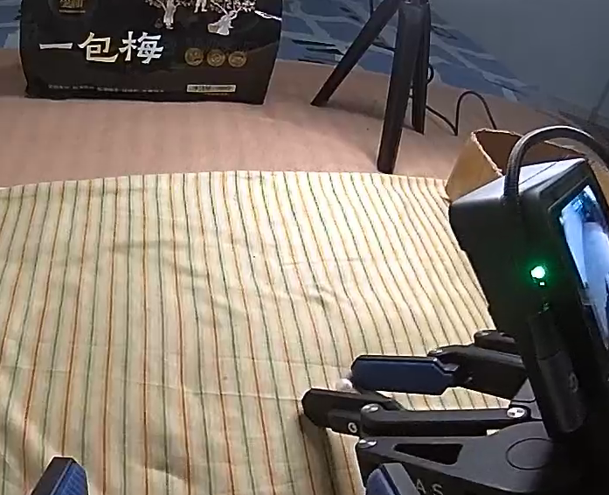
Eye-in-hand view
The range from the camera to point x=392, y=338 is 0.308 meters.
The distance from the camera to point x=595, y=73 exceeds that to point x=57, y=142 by 1.618 meters.
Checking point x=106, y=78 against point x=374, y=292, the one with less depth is point x=374, y=292.
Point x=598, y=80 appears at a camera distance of 2.033 meters.
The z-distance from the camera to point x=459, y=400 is 0.285 meters.
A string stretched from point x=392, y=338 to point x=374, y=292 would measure 0.038 meters.
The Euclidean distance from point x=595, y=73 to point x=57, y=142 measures 2.291 meters.
